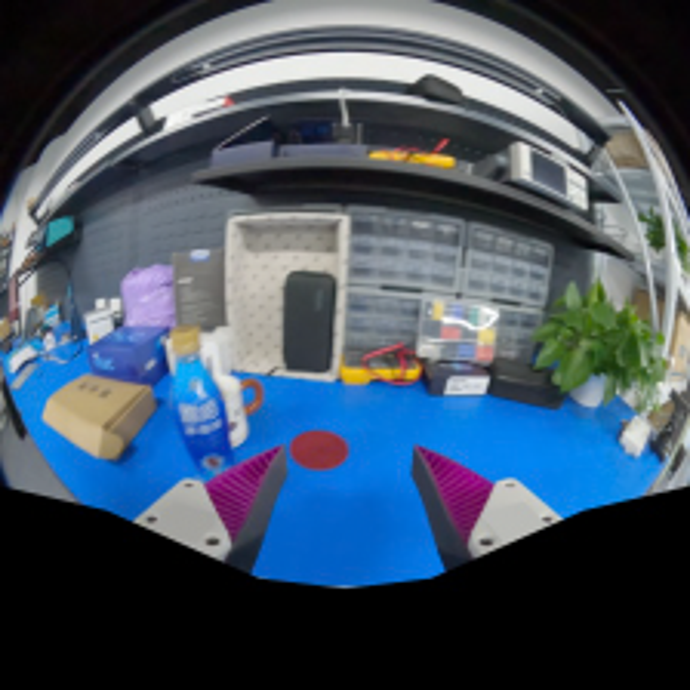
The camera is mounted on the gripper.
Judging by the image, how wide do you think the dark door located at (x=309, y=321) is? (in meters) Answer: 0.096 m.
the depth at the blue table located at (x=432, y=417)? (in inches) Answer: 18.9 in.
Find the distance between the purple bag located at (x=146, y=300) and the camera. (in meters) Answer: 0.556 m.
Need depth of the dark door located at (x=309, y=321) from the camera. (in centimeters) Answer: 54.3 cm.
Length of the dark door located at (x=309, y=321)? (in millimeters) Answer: 211 mm.
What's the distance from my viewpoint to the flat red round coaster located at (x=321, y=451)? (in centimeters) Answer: 38.3 cm.
